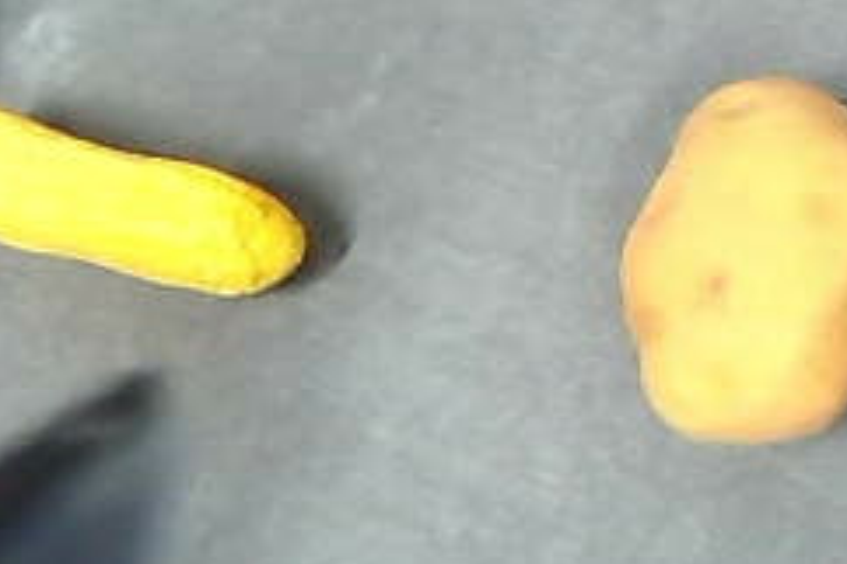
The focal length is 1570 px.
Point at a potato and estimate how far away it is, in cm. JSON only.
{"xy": [761, 267], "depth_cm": 35.9}
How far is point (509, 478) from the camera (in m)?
0.417
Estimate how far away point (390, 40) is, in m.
0.490
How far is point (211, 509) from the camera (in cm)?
44.1
